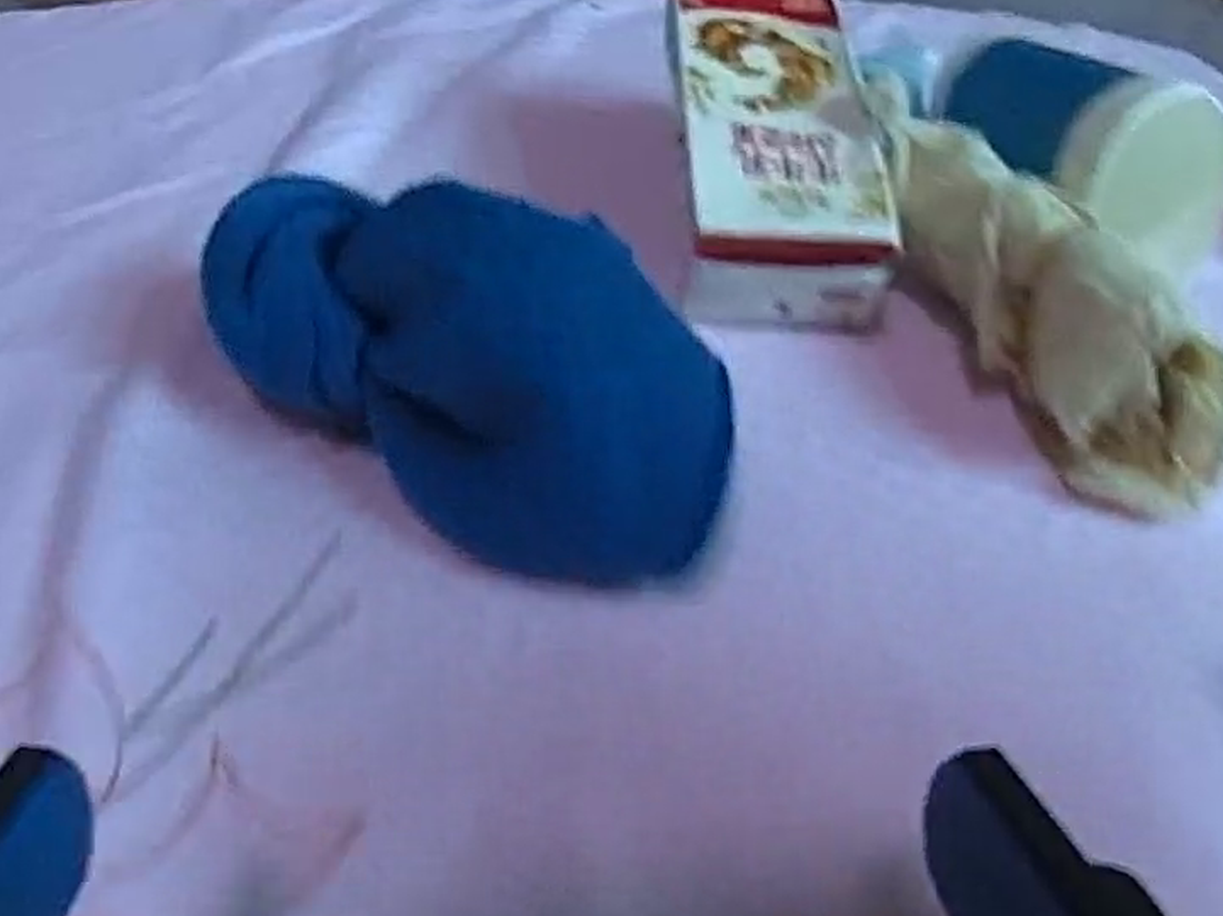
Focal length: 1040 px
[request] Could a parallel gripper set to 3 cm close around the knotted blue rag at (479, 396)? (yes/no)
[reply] No
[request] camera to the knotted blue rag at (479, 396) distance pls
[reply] 189 mm
